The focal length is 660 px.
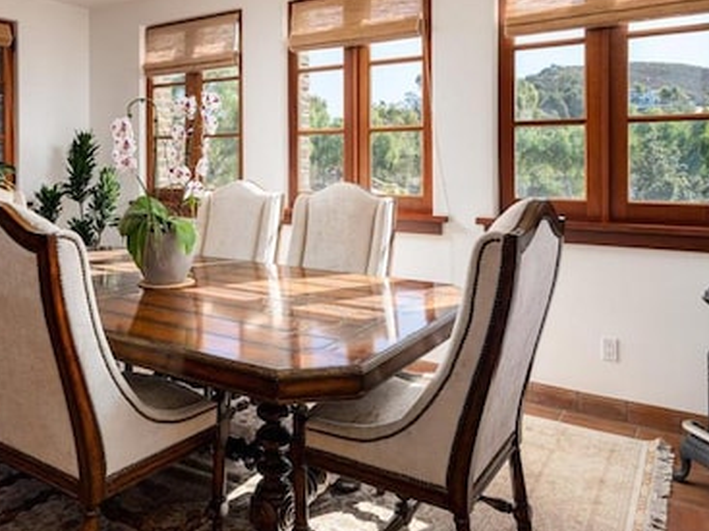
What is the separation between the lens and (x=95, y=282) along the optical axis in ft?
8.62

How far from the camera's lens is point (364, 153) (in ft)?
13.6

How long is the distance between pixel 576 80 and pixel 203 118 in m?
2.08

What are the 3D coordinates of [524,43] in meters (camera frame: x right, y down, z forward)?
(0.90, -1.20, 3.57)

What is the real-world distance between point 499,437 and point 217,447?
0.84 m

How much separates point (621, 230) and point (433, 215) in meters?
0.99

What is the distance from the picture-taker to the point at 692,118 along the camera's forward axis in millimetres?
3266

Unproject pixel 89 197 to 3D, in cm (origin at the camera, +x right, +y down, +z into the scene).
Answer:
(-221, -56, 524)

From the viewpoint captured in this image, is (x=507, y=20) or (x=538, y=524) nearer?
(x=538, y=524)

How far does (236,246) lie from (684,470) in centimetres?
218

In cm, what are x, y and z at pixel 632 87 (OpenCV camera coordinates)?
(136, -89, 337)

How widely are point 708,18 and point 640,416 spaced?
1.88 meters

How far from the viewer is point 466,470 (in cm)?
165

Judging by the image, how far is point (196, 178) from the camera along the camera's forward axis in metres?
2.41

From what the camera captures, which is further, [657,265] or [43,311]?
[657,265]

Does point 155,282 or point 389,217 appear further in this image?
point 389,217

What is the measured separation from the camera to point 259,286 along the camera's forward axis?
2.59m

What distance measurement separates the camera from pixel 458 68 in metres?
3.72

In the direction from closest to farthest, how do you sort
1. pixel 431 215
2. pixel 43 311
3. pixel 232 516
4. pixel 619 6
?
pixel 43 311
pixel 232 516
pixel 619 6
pixel 431 215

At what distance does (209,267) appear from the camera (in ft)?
9.95

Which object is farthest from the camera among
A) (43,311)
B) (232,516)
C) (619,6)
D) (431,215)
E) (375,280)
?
(431,215)

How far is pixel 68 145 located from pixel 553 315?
155 inches

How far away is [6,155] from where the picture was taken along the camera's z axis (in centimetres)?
472
